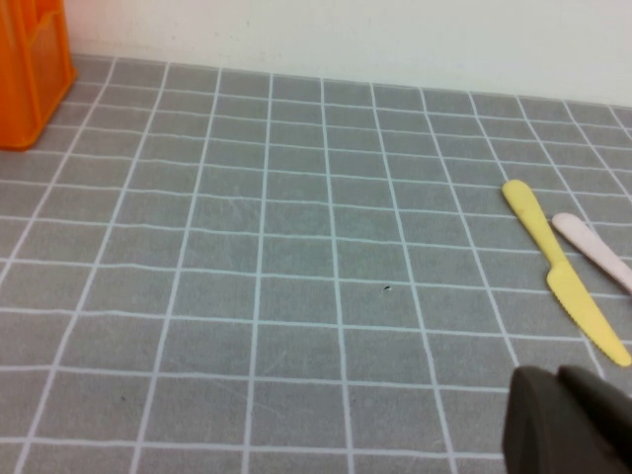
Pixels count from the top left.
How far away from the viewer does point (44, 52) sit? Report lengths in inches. 17.3
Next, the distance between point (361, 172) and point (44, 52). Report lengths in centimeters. 24.9
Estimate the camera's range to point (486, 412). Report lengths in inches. 12.7
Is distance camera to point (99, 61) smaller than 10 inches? No.
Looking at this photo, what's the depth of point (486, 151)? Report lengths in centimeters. 50.9
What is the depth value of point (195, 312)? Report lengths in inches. 13.6
